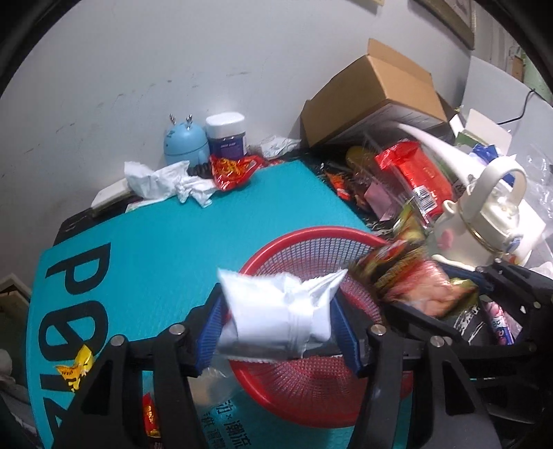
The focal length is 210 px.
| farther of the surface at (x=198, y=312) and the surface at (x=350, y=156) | surface at (x=350, y=156) |
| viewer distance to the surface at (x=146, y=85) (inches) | 9.9 |
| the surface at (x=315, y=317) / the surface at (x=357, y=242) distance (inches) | 5.3 |
